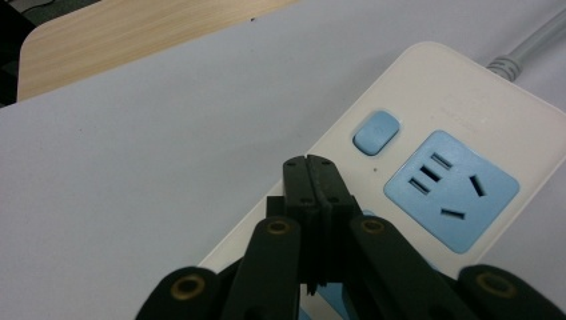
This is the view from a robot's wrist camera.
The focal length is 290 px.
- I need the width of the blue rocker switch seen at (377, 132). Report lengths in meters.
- 0.012 meters
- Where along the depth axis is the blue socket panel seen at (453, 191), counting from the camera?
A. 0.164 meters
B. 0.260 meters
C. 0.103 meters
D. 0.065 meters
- C
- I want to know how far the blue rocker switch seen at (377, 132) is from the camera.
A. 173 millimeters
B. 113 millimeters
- B
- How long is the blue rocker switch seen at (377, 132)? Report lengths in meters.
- 0.019 meters
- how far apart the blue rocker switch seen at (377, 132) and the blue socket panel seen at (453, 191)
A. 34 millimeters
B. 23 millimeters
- A
